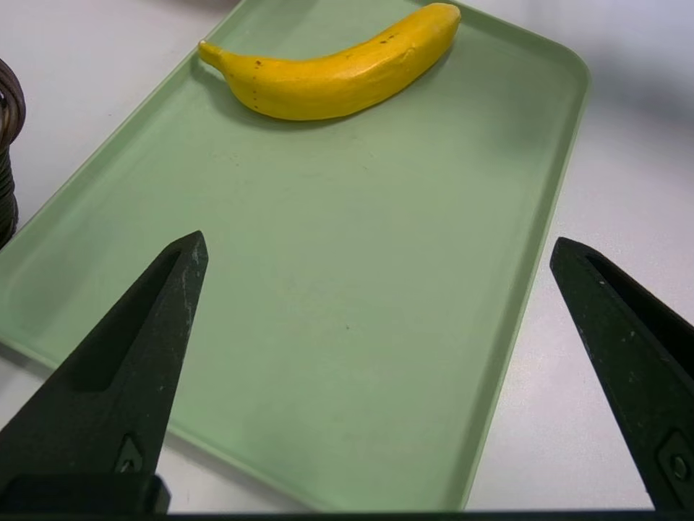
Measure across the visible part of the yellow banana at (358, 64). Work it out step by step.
Actual size ≈ 16.5 cm
Opposite edges: (228, 86), (448, 50)
Apparent size = √((448 - 228)² + (86 - 50)²) = 223 px
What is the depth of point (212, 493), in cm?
22.0
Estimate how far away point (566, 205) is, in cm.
31.9
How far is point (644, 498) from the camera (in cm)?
23.9
